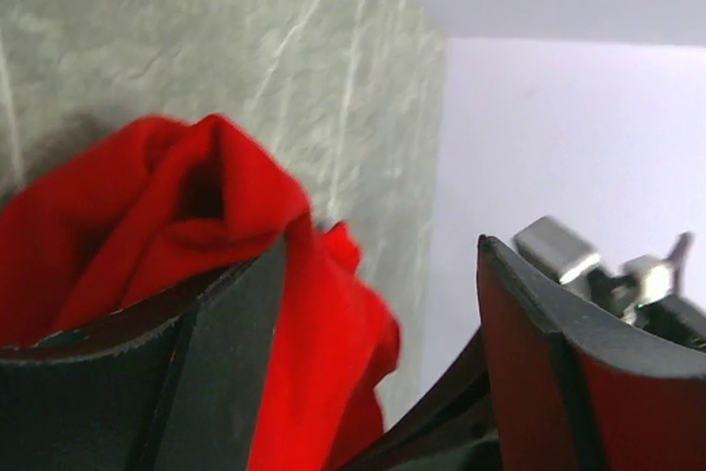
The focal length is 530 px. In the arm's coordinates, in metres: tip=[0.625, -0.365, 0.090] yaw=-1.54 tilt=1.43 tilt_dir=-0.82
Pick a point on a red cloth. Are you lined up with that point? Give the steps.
Red cloth: at (169, 201)
Going straight down, the gripper lands at: (178, 230)
Offset right in the picture ≈ -0.041 m
Offset up in the picture ≈ 0.019 m
Picture right, in the arm's axes = (cos(yaw), sin(yaw)) = (cos(-1.54), sin(-1.54)) = (0.031, -1.000)
Picture up, in the arm's axes = (-sin(yaw), cos(yaw)) = (1.000, 0.031)
Move = offset right * picture right + offset up * picture up = -0.041 * (0.031, -1.000) + 0.019 * (1.000, 0.031) = (0.018, 0.042) m
Goal = tip + move = (0.625, -0.365) + (0.018, 0.042) = (0.643, -0.323) m
Length of the move = sqrt(0.018^2 + 0.042^2) = 0.046 m
Lined up (within 0.02 m)? 0.046 >= 0.02, so no
